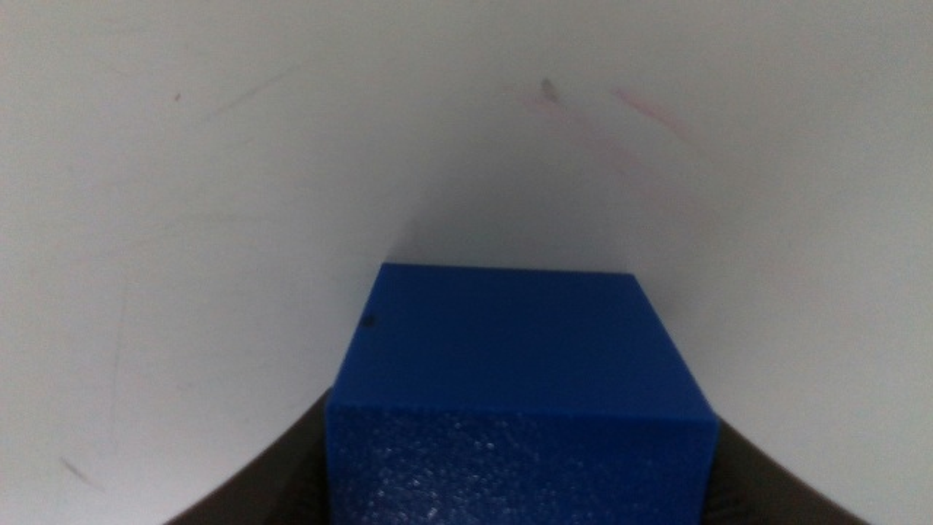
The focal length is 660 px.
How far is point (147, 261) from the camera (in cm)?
13.2
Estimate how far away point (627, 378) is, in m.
0.094
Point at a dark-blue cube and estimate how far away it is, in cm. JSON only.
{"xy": [519, 414], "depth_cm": 8.4}
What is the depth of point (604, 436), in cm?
8.6
